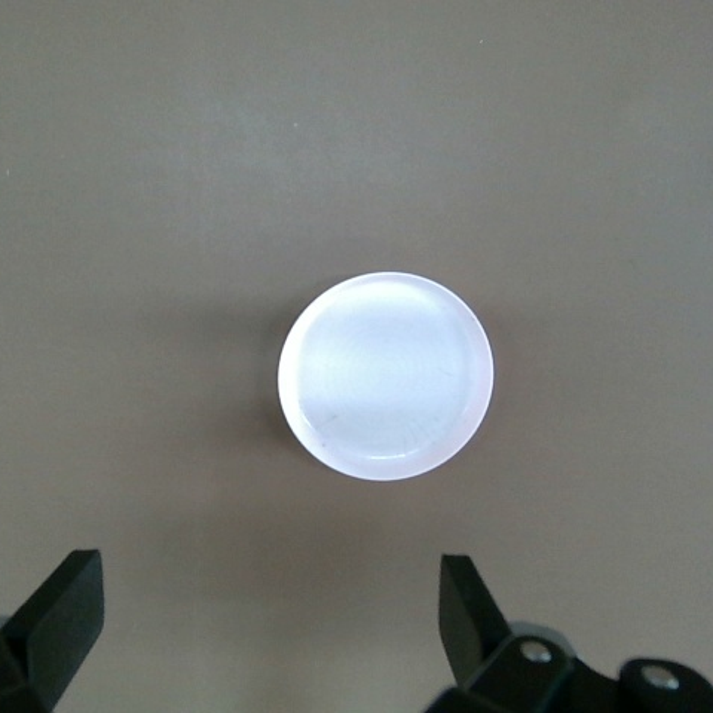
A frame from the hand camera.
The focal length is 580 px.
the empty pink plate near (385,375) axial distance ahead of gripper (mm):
350
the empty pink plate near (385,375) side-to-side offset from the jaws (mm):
right 77
